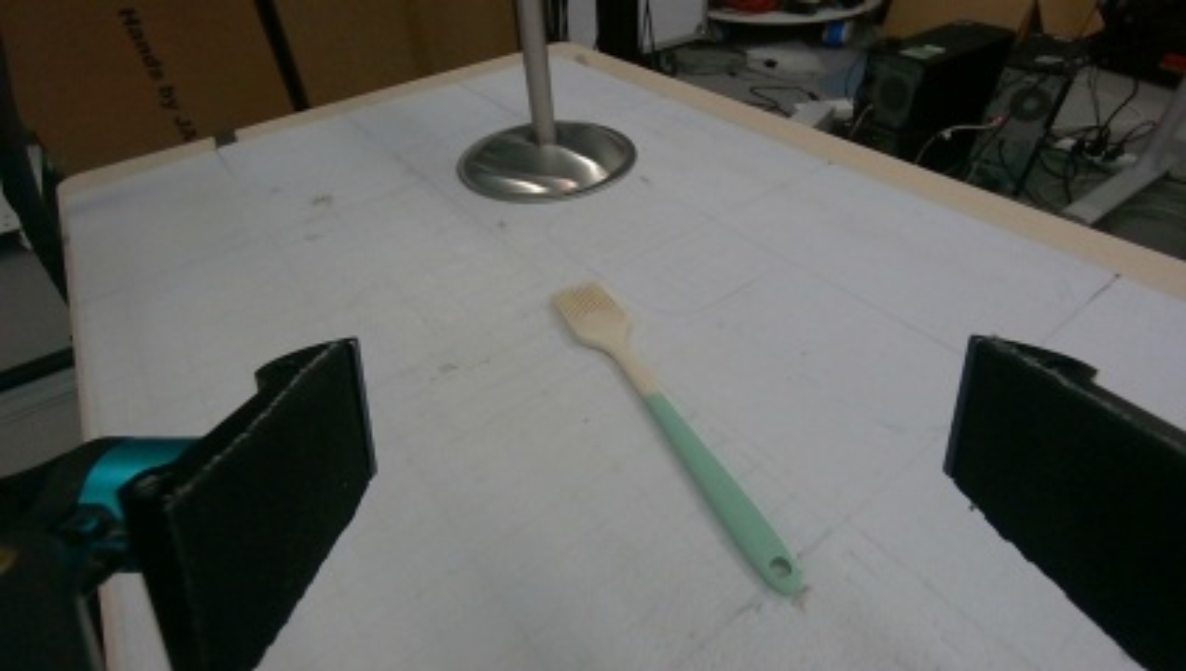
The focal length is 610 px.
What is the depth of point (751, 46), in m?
2.716
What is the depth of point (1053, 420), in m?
0.070
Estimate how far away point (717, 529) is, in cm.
24.2
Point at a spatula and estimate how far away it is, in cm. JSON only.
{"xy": [594, 314], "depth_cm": 33.9}
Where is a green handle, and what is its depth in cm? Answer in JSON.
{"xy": [759, 543], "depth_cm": 23.1}
